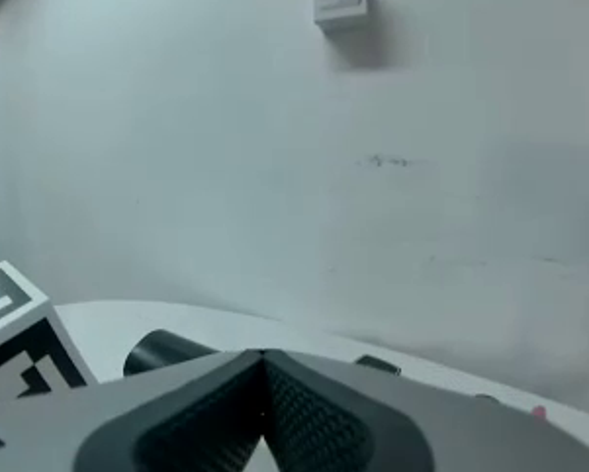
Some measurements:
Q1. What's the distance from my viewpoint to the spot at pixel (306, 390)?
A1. Roughly 0.087 meters from the viewpoint.

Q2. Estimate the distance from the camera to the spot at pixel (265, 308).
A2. Its depth is about 0.591 meters.

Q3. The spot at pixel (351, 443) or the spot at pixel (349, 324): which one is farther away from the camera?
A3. The spot at pixel (349, 324), I'd say.

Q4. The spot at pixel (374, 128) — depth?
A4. Roughly 0.441 meters from the viewpoint.

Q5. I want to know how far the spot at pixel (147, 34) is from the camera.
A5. Close to 0.563 meters.

